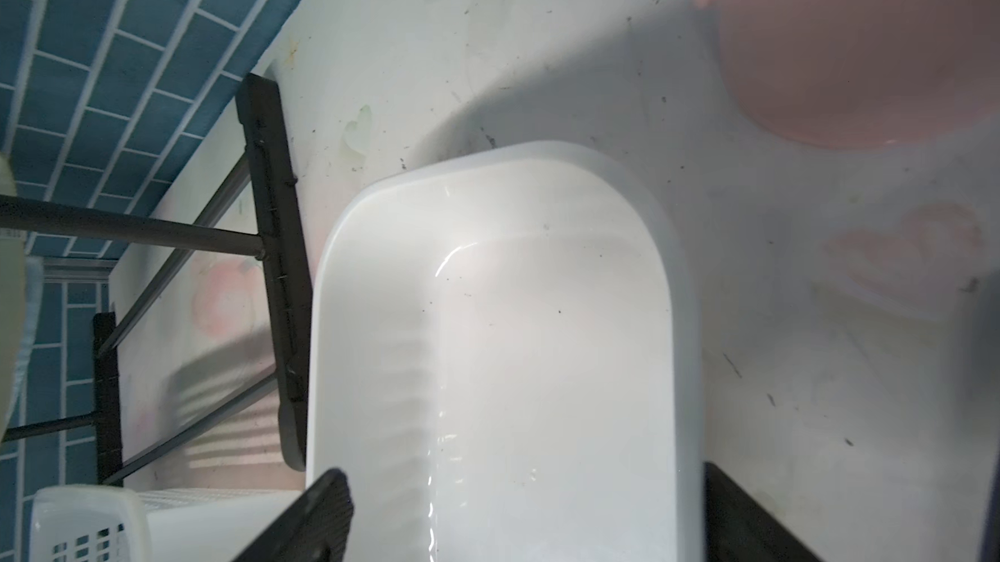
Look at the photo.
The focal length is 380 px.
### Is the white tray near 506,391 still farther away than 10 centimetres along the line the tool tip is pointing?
No

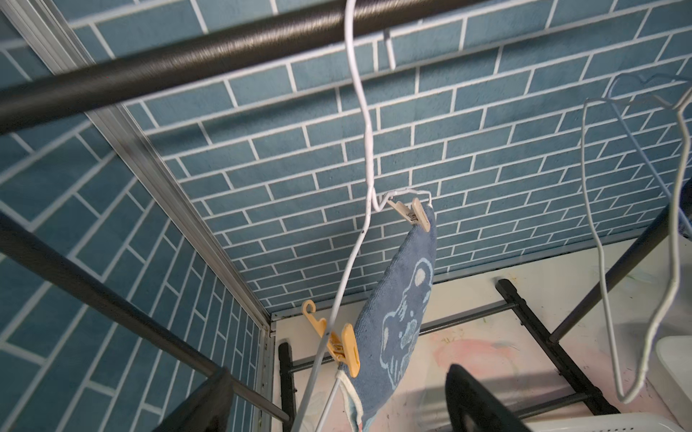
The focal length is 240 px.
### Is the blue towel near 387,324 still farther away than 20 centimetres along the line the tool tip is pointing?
No

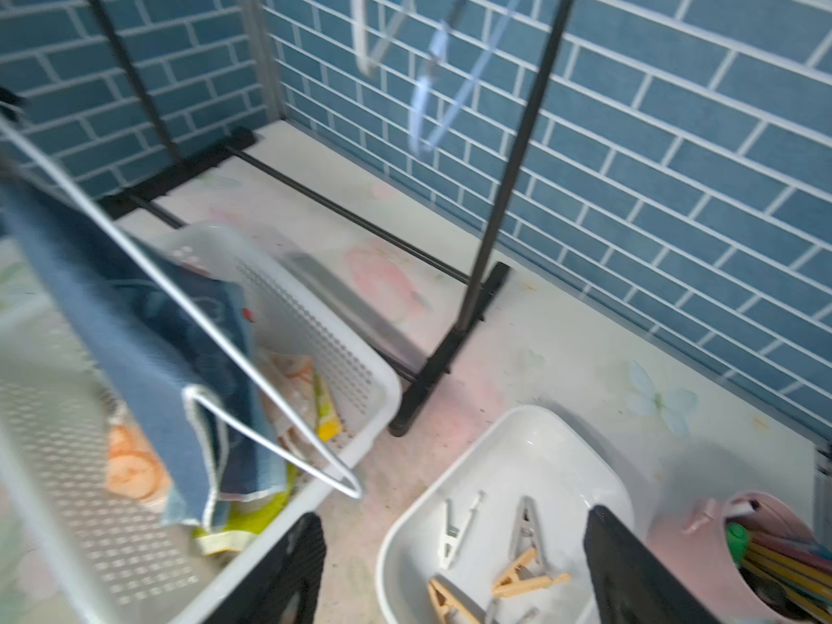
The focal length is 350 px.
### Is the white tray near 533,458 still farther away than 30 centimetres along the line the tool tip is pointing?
No

